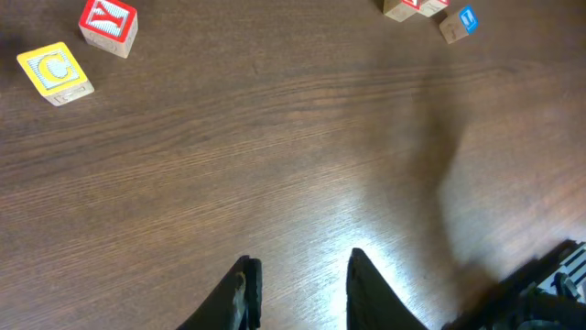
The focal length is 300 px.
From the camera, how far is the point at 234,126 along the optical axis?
0.29 metres

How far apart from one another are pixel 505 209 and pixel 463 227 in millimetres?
107

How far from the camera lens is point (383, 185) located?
0.36 m

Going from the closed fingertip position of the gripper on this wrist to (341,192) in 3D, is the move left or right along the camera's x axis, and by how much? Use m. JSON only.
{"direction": "right", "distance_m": 0.056}

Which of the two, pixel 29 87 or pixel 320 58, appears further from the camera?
pixel 320 58

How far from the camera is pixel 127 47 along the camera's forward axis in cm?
23.9

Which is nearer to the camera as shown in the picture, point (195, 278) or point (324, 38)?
point (195, 278)

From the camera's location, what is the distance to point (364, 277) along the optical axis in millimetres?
78

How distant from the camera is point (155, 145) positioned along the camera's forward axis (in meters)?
0.26

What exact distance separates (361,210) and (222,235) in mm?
161

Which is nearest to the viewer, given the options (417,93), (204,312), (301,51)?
(204,312)

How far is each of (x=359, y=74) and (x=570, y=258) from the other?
0.51 m

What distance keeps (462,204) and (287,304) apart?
29.0cm

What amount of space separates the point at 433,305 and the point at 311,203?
0.763 feet

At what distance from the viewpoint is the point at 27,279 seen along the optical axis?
0.21 meters

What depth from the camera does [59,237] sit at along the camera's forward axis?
0.734ft

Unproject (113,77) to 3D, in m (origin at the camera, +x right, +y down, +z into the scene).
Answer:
(-0.149, -0.073, 0.245)

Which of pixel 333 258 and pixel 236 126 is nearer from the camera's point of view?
pixel 236 126

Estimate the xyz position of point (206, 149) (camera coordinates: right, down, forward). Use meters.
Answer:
(-0.080, -0.014, 0.274)

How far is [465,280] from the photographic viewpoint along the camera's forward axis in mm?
420

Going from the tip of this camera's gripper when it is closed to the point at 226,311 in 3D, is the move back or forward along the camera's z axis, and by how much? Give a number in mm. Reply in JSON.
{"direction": "back", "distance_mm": 28}

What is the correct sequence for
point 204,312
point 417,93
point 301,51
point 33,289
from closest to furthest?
point 204,312, point 33,289, point 301,51, point 417,93

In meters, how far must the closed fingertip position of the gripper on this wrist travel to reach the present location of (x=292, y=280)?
0.23

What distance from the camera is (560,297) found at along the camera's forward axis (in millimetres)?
405

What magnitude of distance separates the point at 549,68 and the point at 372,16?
418mm

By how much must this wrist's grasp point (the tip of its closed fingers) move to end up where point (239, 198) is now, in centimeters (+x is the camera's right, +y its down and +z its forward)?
(-5.1, -0.2, 19.0)

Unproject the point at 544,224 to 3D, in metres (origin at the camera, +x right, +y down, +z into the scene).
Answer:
(0.441, 0.103, 0.517)
